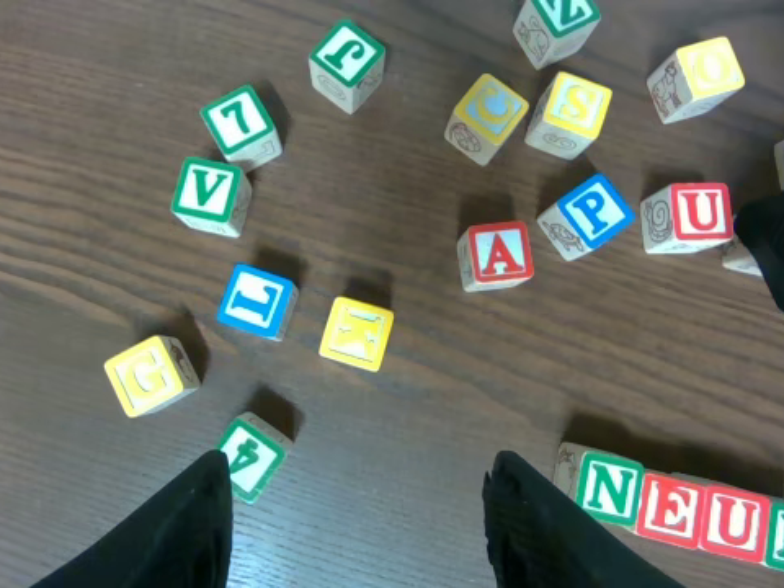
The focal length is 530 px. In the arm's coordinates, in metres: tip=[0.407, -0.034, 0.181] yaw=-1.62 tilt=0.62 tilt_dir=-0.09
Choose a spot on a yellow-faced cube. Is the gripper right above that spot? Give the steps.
Yellow-faced cube: at (149, 369)
Going straight down, the gripper lands at: (342, 415)
Gap right in the image ≈ -0.093 m
Gap up in the image ≈ 0.022 m
Image right, in the arm's axes = (cos(yaw), sin(yaw)) = (cos(-1.62), sin(-1.62)) = (-0.049, -0.999)
Image up, in the arm's axes = (-sin(yaw), cos(yaw)) = (0.999, -0.049)
Move = gap right × image right + gap up × image up = -0.093 × (-0.049, -0.999) + 0.022 × (0.999, -0.049) = (0.027, 0.092) m
Goal = tip + move = (0.407, -0.034) + (0.027, 0.092) = (0.434, 0.058) m
Length of the move = √(0.027² + 0.092²) = 0.096 m
Lined up (within 0.02 m)? 0.096 ≥ 0.02, so no
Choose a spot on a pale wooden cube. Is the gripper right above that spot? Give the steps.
Pale wooden cube: at (570, 111)
Going straight down, the gripper lands at: (342, 415)
Gap right in the image ≈ 0.117 m
Gap up in the image ≈ 0.155 m
Image right, in the arm's axes = (cos(yaw), sin(yaw)) = (cos(-1.62), sin(-1.62)) = (-0.049, -0.999)
Image up, in the arm's axes = (-sin(yaw), cos(yaw)) = (0.999, -0.049)
Move = gap right × image right + gap up × image up = 0.117 × (-0.049, -0.999) + 0.155 × (0.999, -0.049) = (0.149, -0.124) m
Goal = tip + move = (0.407, -0.034) + (0.149, -0.124) = (0.556, -0.158) m
Length of the move = √(0.149² + (-0.124)²) = 0.194 m
Lined up (within 0.02 m)? 0.194 ≥ 0.02, so no
